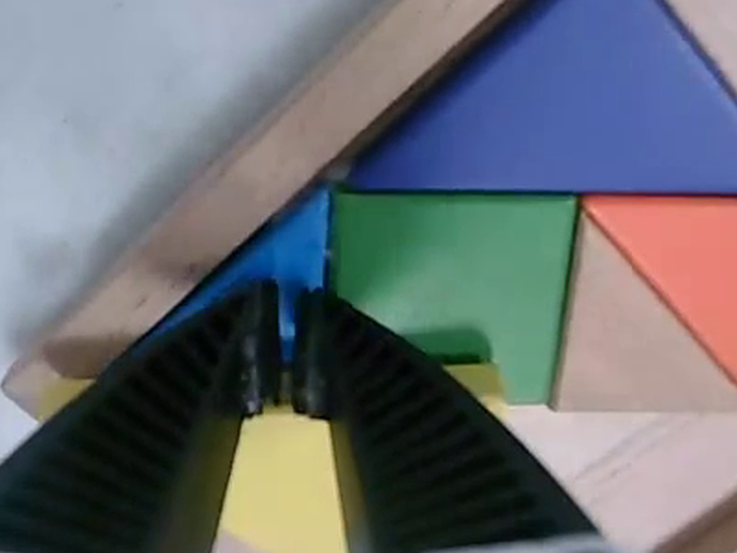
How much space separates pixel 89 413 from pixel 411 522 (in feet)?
0.13

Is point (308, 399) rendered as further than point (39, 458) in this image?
Yes

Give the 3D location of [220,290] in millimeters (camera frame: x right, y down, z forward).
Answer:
(-23, 2, 128)

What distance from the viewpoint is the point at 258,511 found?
14.4 centimetres

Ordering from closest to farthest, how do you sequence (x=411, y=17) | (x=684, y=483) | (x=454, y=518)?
1. (x=454, y=518)
2. (x=411, y=17)
3. (x=684, y=483)

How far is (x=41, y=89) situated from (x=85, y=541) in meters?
0.07

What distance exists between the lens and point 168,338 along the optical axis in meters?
0.11

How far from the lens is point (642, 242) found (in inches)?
5.00

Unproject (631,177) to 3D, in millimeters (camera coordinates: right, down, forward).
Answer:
(38, -15, 123)

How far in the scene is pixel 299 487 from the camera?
14.3cm

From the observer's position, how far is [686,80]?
11.8 cm

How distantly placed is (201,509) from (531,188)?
0.210ft

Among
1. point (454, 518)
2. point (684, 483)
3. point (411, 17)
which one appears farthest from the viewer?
point (684, 483)

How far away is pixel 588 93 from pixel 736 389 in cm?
5.6

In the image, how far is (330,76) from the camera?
0.379 feet

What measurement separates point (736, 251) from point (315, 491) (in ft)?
0.25

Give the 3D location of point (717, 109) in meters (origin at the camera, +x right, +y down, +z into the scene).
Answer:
(0.050, -0.024, 0.120)

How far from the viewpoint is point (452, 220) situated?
0.12 metres

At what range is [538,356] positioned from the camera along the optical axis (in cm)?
13.6

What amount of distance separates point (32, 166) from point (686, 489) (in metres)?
0.12

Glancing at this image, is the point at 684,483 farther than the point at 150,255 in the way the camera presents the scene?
Yes

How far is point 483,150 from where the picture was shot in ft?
0.39
